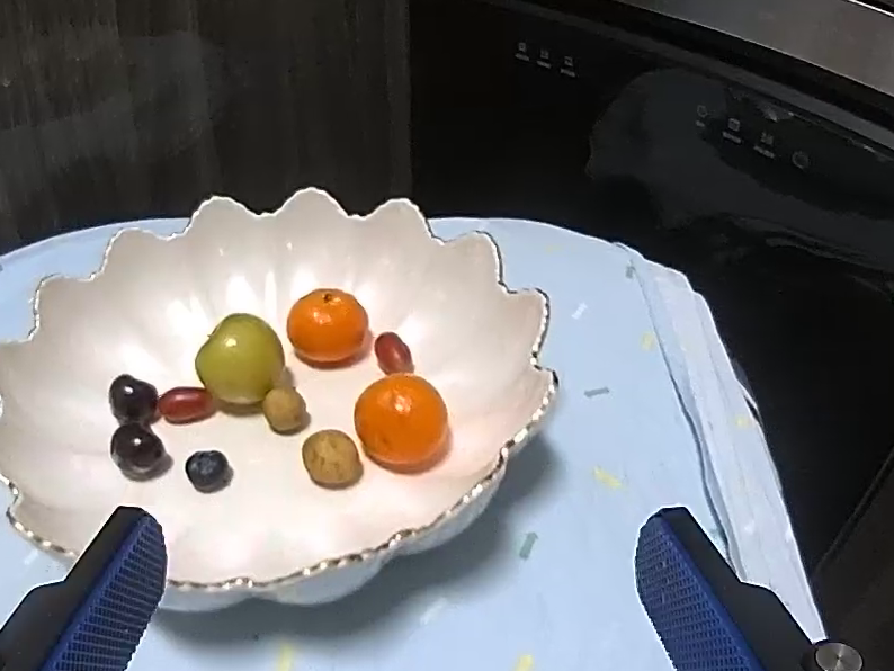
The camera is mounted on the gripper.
Input: Drawing a vertical divider line midway between the green fruit at (243,358) and the built-in dishwasher, which side of it is the green fruit at (243,358) on, left or right?
Output: left
Input: If the photo is rotated 180 degrees, on which side of the green fruit at (243,358) does the built-in dishwasher appear, left or right?
Output: left
Input: If the picture were flipped upside down, would the green fruit at (243,358) be below the built-in dishwasher?
Output: no
Input: Turn this picture through a half turn: is the scalloped bowl at (275,536) then on the right or left of it?
Output: right
Input: If you scatter-plot the objects' pixel coordinates on matplotlib's default y-up axes without inverting them, which of the built-in dishwasher or the green fruit at (243,358) is plotted lower?
Output: the built-in dishwasher
